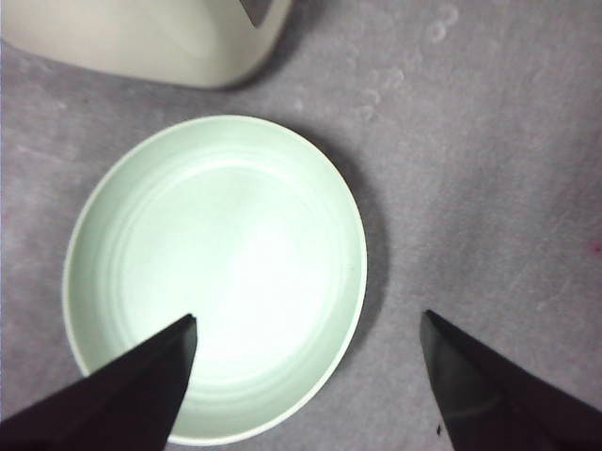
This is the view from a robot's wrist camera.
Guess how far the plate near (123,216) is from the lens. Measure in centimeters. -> I'd say 29.6 cm.
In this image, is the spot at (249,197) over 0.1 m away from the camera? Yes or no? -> Yes
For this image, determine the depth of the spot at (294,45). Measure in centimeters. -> 31.3 cm, roughly.
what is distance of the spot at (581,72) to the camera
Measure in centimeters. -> It's roughly 26.2 cm from the lens.
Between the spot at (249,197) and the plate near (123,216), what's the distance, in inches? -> They're about 3.5 in apart.
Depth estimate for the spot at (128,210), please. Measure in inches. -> Approximately 11.7 in.
